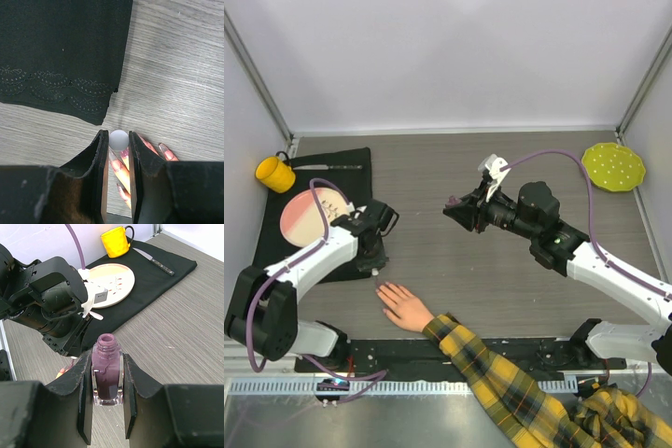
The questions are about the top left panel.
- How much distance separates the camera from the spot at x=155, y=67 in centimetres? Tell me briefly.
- The spot at x=155, y=67 lies at roughly 15.5 cm from the camera.
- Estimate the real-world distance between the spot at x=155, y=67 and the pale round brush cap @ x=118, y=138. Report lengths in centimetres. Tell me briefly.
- distance from the spot at x=155, y=67 to the pale round brush cap @ x=118, y=138 is roughly 6.8 cm
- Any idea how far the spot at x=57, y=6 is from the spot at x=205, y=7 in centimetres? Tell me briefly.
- The distance separating the spot at x=57, y=6 and the spot at x=205, y=7 is roughly 10.7 cm.
